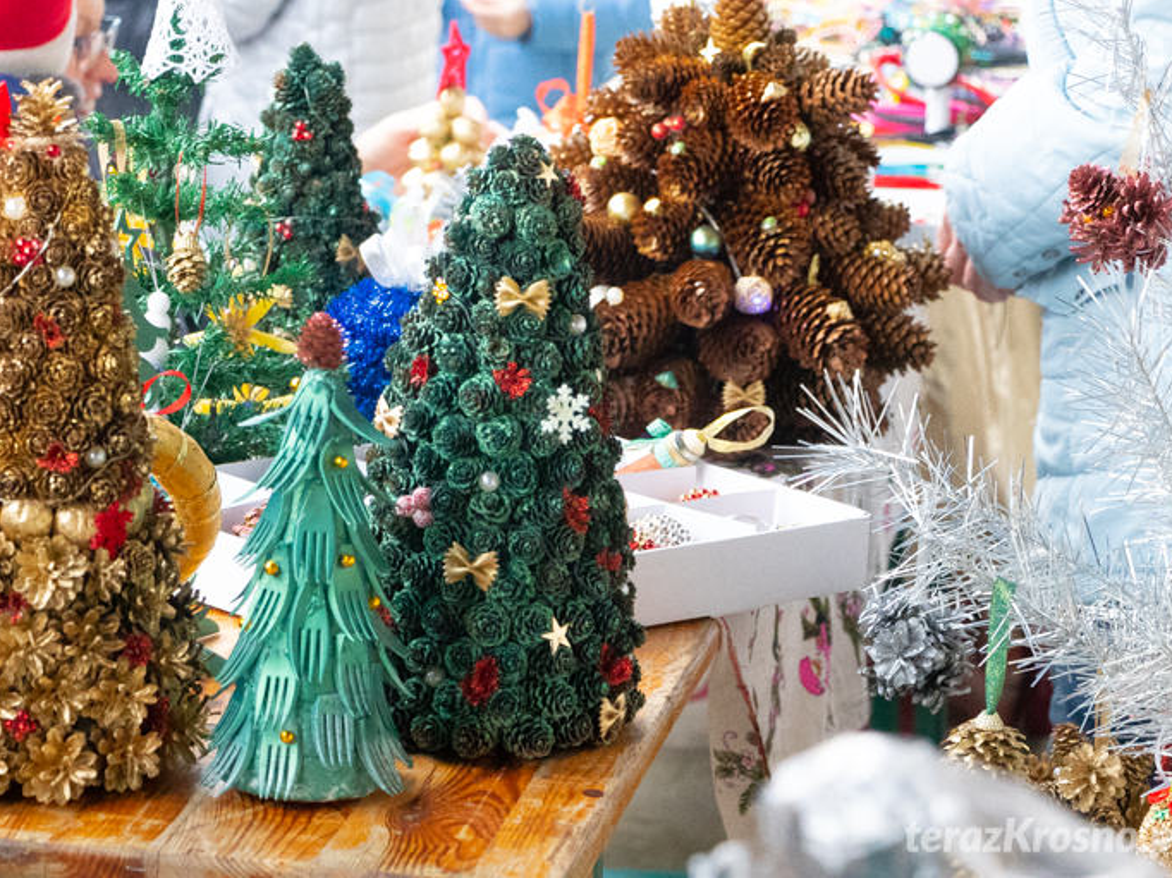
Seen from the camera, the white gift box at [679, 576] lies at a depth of 138.5cm.
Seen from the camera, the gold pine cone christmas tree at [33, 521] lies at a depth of 117.4cm.
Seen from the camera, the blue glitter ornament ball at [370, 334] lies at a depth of 150.6cm.
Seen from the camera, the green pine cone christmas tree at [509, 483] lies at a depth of 121.4cm.
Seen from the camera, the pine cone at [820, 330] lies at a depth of 159.0cm.
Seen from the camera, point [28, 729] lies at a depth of 116.5cm.
